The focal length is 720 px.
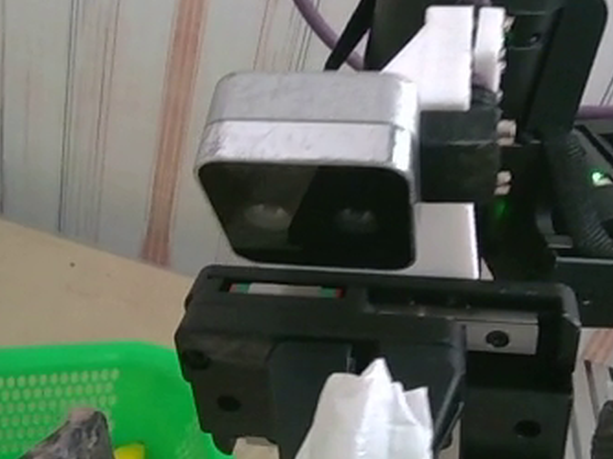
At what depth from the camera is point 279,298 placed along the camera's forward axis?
0.18 metres

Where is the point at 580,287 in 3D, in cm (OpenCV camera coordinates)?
(9.6, 2.0, 24.7)

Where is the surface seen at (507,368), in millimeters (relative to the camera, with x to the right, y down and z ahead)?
(51, 35, 181)

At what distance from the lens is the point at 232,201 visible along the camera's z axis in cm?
14.3

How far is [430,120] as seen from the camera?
142 mm

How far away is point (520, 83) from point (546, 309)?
3.10 inches

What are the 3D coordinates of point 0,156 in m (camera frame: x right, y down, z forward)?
(-0.347, -0.083, 0.826)

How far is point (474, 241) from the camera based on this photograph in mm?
180

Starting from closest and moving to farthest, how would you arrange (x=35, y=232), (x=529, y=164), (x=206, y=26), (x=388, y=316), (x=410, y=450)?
1. (x=410, y=450)
2. (x=388, y=316)
3. (x=529, y=164)
4. (x=206, y=26)
5. (x=35, y=232)

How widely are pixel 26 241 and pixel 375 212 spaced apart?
71.2cm

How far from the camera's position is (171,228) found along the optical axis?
83.7 cm

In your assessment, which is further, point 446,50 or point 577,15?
point 577,15

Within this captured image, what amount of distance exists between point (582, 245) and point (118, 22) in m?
0.59

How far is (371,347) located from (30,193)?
0.76m

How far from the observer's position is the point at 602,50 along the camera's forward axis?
0.64m

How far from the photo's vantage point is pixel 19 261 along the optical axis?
2.471ft

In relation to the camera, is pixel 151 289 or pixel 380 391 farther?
pixel 151 289

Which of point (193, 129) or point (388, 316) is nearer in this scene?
point (388, 316)

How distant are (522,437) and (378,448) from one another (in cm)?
9.8

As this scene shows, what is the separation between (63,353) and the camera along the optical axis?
544mm

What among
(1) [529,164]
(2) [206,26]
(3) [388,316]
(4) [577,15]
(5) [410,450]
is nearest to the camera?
(5) [410,450]

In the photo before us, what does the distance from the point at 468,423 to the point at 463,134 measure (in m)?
0.08

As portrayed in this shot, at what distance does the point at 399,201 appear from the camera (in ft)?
0.44
